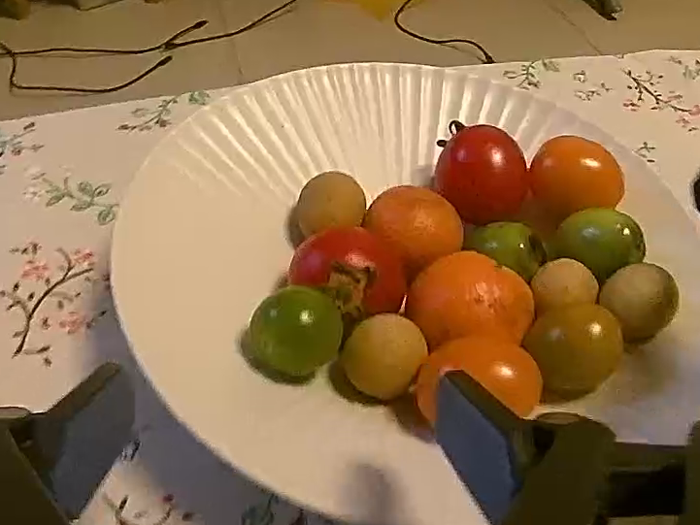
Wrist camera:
Does the green fruit at (294,331) measure less than 1.6 cm from side to side?
no
depth check: the green fruit at (294,331) vs the white plate at (210,232), which is farther
Reply in plain English.
The farther one is the white plate.
